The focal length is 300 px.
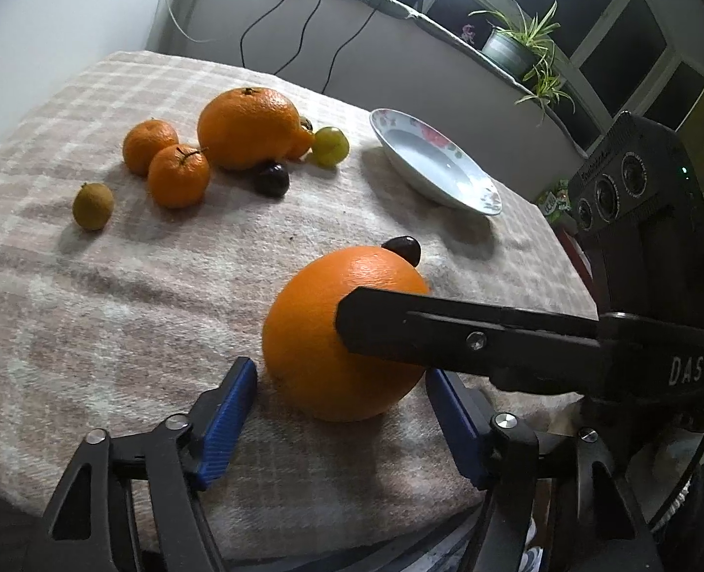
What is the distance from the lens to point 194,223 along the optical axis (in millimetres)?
154

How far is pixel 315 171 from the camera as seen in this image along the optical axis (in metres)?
0.237

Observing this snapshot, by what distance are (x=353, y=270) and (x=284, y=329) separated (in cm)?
3.1

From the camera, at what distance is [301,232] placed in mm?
188

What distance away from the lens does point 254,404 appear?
0.119 metres

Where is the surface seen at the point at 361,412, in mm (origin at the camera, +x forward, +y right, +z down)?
(101, 3, 45)

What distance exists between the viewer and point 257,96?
165mm

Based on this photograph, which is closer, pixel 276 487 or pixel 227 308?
pixel 276 487

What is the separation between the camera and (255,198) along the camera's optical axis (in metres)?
0.186

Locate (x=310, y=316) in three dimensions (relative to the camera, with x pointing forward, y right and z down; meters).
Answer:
(0.094, -0.013, 0.010)

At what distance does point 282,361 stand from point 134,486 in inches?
3.27

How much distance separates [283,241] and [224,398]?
0.364ft

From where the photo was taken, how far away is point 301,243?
183 millimetres

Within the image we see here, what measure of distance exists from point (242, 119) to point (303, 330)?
145mm

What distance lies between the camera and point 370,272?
4.14 inches

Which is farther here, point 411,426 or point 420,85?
point 420,85

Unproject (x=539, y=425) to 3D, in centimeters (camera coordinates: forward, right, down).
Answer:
(18.3, 14.4, 10.7)

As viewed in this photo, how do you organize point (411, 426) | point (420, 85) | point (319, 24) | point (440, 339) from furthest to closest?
point (420, 85)
point (319, 24)
point (411, 426)
point (440, 339)

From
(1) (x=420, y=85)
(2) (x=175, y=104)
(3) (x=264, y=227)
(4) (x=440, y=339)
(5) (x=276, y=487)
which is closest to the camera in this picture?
(4) (x=440, y=339)

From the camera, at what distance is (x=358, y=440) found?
131mm

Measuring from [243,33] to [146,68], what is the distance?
1.080 feet

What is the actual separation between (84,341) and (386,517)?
0.160 m

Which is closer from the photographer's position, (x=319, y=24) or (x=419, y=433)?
(x=419, y=433)
